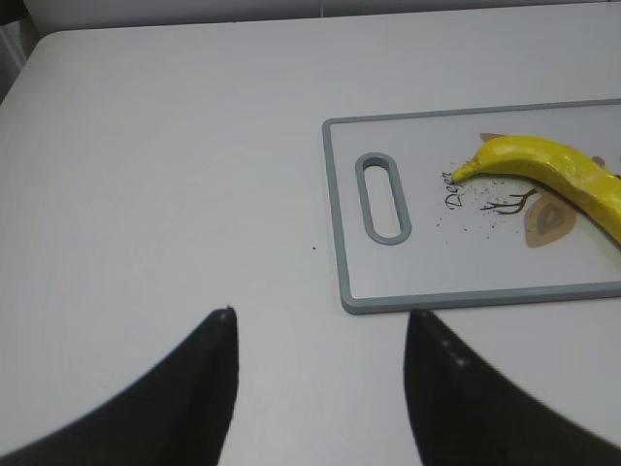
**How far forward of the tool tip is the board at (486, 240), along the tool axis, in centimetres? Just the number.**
27.2

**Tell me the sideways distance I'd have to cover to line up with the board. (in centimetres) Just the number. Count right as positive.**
14.3

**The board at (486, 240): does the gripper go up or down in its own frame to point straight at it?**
down

